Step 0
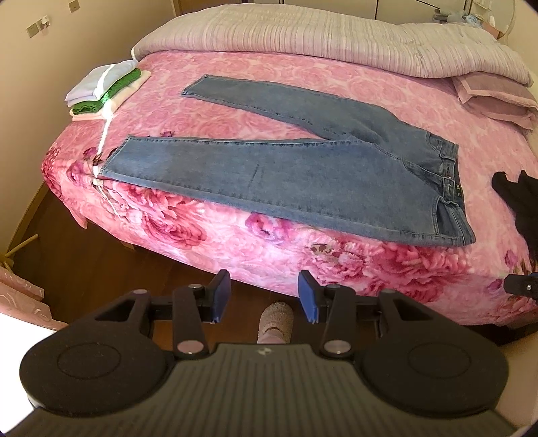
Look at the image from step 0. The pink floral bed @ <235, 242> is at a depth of 55.7 centimetres.
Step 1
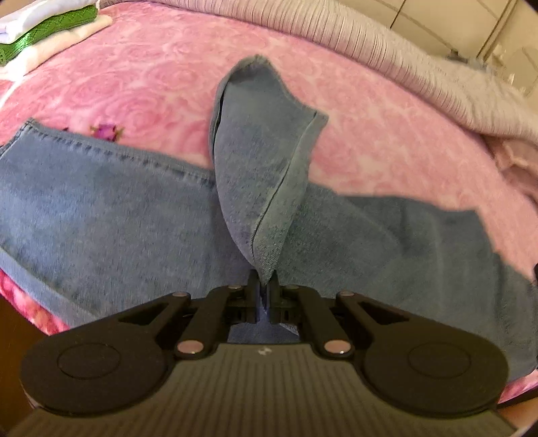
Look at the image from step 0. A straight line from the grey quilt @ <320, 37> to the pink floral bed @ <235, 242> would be 85.1 centimetres long.
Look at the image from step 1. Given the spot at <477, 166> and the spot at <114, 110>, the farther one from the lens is the spot at <477, 166>.
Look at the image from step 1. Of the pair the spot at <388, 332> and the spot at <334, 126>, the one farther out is the spot at <334, 126>.
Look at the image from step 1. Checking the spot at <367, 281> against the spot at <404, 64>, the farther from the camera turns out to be the spot at <404, 64>.
